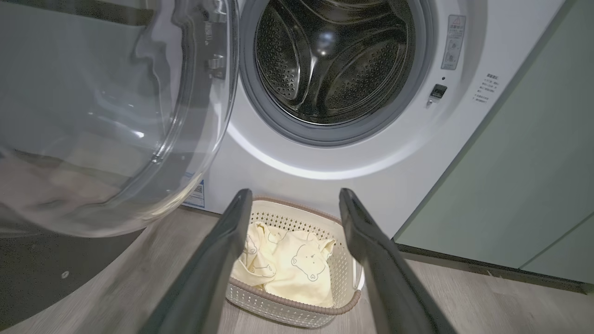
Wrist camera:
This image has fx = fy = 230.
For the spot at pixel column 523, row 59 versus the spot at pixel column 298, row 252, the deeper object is the spot at pixel column 298, row 252.
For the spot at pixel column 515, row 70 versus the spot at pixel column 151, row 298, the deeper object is the spot at pixel column 151, row 298.
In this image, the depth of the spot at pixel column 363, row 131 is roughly eighteen inches.
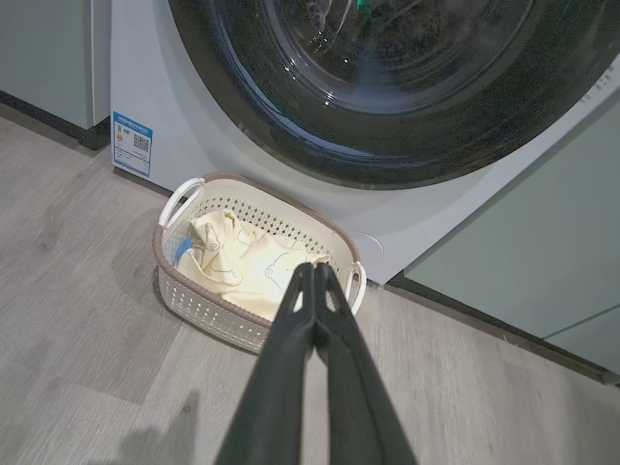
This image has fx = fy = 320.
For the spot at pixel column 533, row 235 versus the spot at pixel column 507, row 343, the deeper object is the spot at pixel column 507, row 343.
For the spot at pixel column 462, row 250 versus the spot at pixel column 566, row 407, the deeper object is the spot at pixel column 566, row 407.
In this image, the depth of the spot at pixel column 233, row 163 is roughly twenty-one inches.
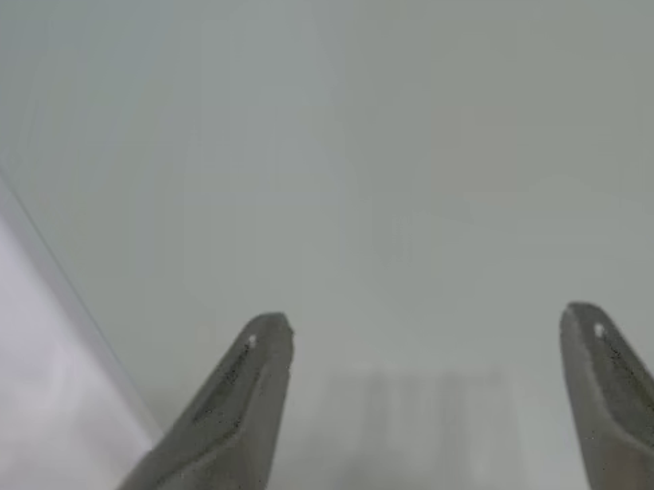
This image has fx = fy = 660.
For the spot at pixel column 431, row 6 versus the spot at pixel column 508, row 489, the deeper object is the spot at pixel column 508, row 489.
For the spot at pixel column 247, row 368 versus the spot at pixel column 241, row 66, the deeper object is the spot at pixel column 241, row 66.
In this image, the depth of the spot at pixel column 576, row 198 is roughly eight inches.
